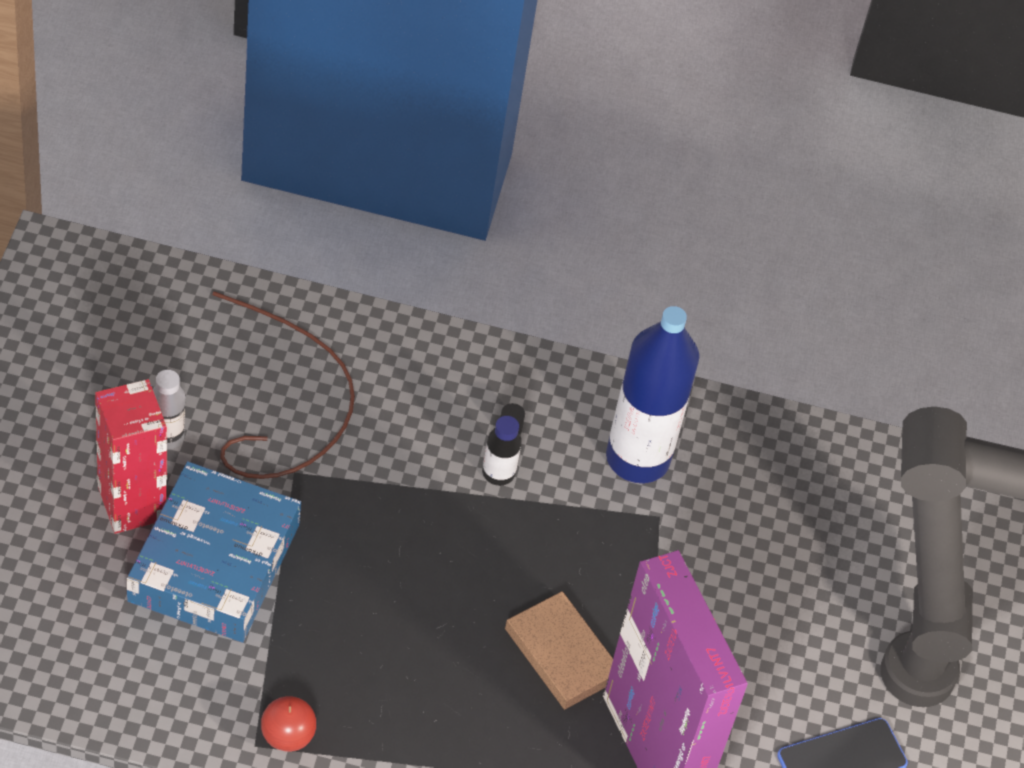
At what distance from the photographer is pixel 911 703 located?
345.7 centimetres

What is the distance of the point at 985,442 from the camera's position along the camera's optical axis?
10.207 feet

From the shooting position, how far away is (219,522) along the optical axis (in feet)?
11.303

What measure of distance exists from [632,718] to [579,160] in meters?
1.917

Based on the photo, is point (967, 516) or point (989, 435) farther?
point (989, 435)

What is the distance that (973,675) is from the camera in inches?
137.88

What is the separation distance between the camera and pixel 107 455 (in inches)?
133.26

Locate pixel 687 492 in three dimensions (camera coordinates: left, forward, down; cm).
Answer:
(-23.3, 362.1, 14.4)

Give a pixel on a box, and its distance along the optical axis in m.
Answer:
(213, 551), 3.419 m

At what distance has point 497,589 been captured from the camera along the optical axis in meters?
3.500

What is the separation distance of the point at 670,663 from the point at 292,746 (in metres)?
0.483

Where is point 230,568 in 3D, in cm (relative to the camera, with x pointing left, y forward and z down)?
(35.2, 340.7, 23.1)

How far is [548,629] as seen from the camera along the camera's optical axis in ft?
11.306

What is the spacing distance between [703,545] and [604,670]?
0.829ft

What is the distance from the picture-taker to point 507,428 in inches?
138.50

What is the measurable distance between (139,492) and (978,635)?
1097mm

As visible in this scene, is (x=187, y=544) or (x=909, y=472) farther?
(x=187, y=544)

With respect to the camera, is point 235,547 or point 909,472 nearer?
point 909,472
